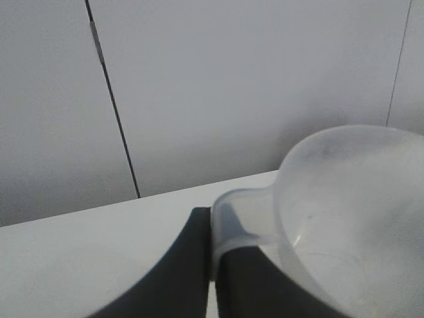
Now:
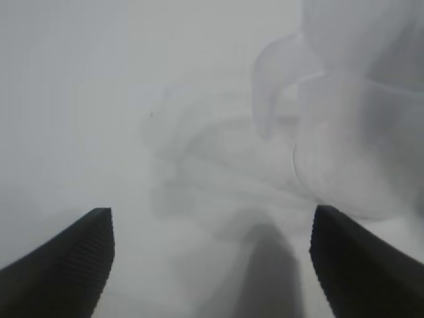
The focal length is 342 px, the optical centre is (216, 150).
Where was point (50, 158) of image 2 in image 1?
out of view
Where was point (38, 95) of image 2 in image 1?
out of view
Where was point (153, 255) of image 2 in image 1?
out of view
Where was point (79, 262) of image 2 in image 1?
on the gripper
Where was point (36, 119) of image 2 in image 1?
out of view
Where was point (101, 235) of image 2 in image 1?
on the gripper
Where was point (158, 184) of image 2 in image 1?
out of view
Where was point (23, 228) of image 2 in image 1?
out of view
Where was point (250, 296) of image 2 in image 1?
out of view
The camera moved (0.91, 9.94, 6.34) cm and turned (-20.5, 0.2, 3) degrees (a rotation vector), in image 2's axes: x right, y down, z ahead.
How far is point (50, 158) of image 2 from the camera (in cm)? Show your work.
Same point in image 1: out of view, so can't triangulate
Depth ~ 19.8 cm
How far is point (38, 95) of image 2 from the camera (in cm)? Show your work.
Same point in image 1: out of view, so can't triangulate
Depth ~ 23.4 cm
